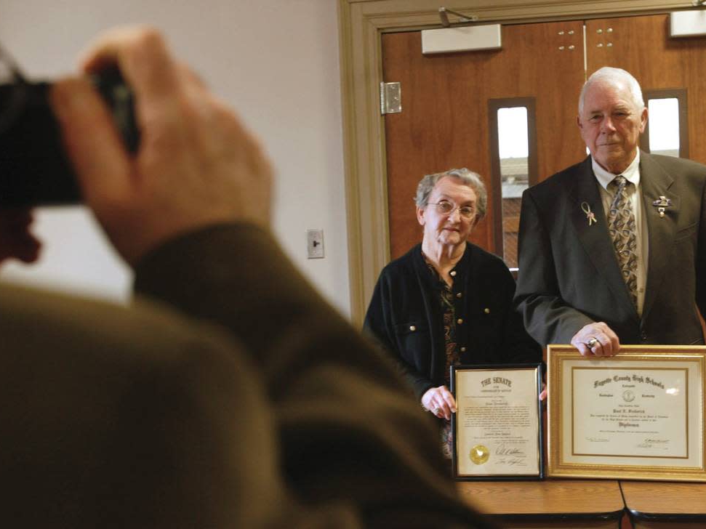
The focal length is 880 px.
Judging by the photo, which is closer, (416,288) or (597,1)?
(416,288)

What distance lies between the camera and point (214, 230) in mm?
283

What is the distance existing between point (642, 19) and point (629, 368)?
1972 millimetres

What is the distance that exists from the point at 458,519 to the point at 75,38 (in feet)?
10.4

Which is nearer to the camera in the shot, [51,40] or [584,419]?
[51,40]

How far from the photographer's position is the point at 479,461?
2.06m

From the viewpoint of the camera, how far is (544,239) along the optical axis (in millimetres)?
2436

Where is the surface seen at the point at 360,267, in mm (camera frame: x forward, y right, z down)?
(3590, 30, 10)

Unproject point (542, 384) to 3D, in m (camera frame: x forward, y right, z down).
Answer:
(2.02, 0.44, 0.28)

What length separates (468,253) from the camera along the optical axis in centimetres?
251

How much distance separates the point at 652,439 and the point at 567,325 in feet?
1.18

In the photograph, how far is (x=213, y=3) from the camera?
3.60 metres

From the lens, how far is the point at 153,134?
278 millimetres

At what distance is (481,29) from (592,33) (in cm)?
44

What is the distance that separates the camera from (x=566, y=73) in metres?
3.46

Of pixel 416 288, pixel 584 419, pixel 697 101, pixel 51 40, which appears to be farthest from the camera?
pixel 697 101

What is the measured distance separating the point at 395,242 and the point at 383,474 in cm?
332

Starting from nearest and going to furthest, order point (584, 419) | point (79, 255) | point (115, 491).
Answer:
1. point (115, 491)
2. point (79, 255)
3. point (584, 419)

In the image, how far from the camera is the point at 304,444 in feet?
0.88

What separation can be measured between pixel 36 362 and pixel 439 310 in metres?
2.23

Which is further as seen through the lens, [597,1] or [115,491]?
[597,1]

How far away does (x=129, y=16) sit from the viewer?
3.59 meters

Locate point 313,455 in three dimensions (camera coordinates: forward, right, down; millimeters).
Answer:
(272, -12, 59)
